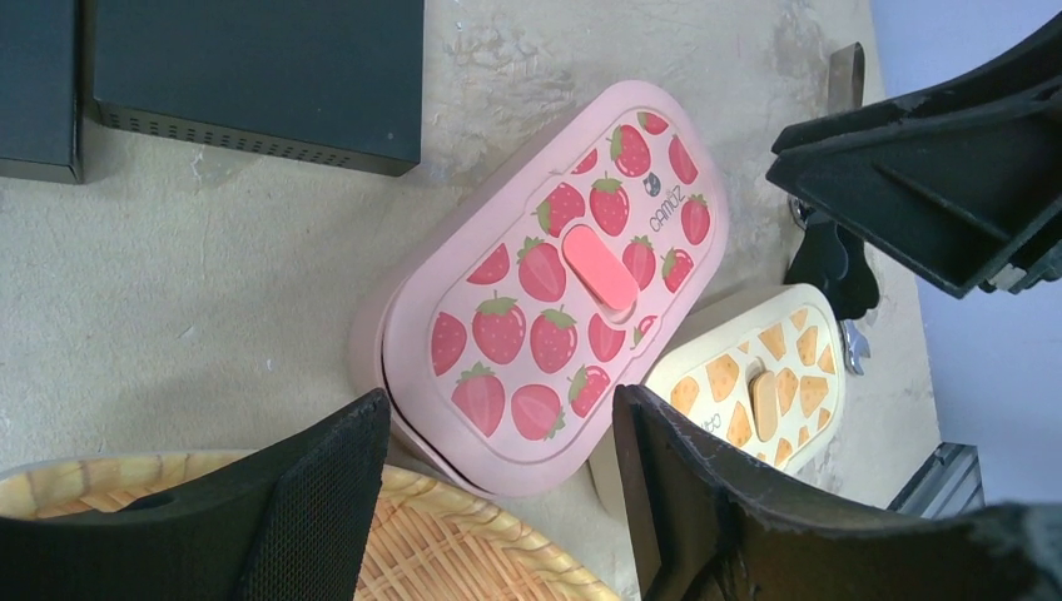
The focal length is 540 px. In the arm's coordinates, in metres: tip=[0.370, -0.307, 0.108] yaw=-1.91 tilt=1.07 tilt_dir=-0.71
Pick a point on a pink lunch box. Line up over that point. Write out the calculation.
Pink lunch box: pixel (525, 313)
Going straight down, the gripper lands at: (445, 388)
Error right in the picture ≈ 0.031 m
Error up in the picture ≈ 0.027 m
Picture right, in the arm's axes = (cos(yaw), sin(yaw)) = (cos(-1.91), sin(-1.91)) = (-0.333, -0.943)
Picture up, in the arm's axes = (-sin(yaw), cos(yaw)) = (0.943, -0.333)
Move = error right × picture right + error up × picture up = 0.031 × (-0.333, -0.943) + 0.027 × (0.943, -0.333) = (0.015, -0.038) m
New position = tip + move = (0.370, -0.307) + (0.015, -0.038) = (0.385, -0.345) m
Length of the move = √(0.015² + (-0.038)²) = 0.041 m
Lined up before the move (within 0.02 m)? 0.041 ≥ 0.02, so no
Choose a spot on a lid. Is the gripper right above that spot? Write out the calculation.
Lid: pixel (750, 378)
Going straight down, the gripper lands at: (445, 388)
Error right in the picture ≈ 0.181 m
Error up in the picture ≈ 0.001 m
Picture right, in the arm's axes = (cos(yaw), sin(yaw)) = (cos(-1.91), sin(-1.91)) = (-0.333, -0.943)
Picture up, in the arm's axes = (-sin(yaw), cos(yaw)) = (0.943, -0.333)
Move = error right × picture right + error up × picture up = 0.181 × (-0.333, -0.943) + 0.001 × (0.943, -0.333) = (-0.059, -0.171) m
New position = tip + move = (0.370, -0.307) + (-0.059, -0.171) = (0.311, -0.478) m
Length of the move = √((-0.059)² + (-0.171)²) = 0.181 m
Lined up (within 0.02 m)? 0.181 ≥ 0.02, so no
